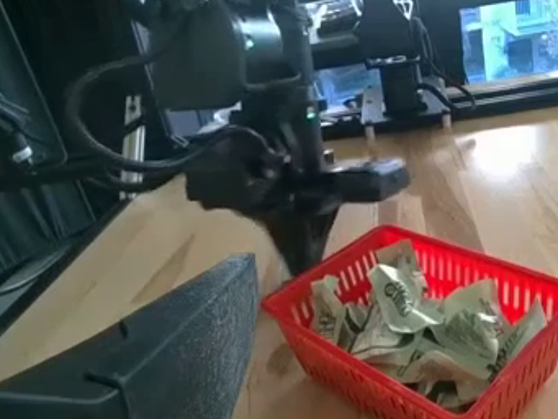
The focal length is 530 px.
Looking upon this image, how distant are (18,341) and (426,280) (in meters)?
0.334

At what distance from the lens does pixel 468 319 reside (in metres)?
0.300

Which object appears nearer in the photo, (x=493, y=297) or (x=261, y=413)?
(x=493, y=297)

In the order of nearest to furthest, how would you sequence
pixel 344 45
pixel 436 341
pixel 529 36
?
pixel 436 341 < pixel 344 45 < pixel 529 36

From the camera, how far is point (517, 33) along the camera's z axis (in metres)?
2.700

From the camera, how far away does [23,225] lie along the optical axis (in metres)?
3.051

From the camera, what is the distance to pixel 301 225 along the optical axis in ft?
1.301

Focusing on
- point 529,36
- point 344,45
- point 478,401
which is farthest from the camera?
point 529,36

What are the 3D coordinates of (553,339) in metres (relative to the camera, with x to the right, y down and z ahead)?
(0.143, 0.069, 0.261)

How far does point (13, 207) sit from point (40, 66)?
0.732 metres

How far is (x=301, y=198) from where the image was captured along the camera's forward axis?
1.253ft

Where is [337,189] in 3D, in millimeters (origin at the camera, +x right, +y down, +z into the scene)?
(42, -14, 370)

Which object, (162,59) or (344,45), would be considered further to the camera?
(344,45)

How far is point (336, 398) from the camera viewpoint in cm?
32.3

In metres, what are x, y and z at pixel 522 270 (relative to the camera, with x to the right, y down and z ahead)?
(0.141, 0.036, 0.292)

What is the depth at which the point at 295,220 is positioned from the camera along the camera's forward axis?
0.395 m

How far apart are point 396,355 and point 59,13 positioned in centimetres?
292.1

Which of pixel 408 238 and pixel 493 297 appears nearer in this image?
pixel 493 297

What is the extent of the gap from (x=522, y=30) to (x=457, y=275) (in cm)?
283.7

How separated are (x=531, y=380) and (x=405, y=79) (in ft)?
1.709

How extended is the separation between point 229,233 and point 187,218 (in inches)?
3.25

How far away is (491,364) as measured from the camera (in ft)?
0.901

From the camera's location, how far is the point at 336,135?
0.762 metres
